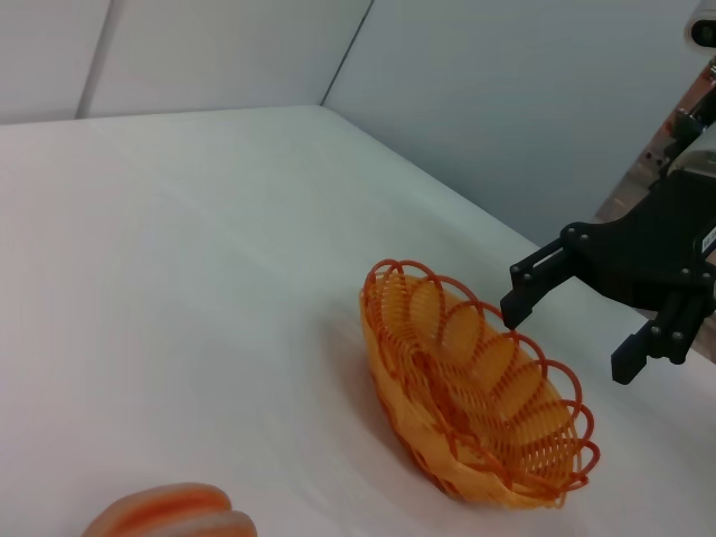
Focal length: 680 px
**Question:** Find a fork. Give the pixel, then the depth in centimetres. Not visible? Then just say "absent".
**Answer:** absent

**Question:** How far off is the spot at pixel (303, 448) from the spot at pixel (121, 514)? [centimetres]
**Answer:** 12.3

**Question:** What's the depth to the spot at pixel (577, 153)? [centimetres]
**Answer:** 74.5

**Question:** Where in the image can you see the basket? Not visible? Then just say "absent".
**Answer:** (471, 392)

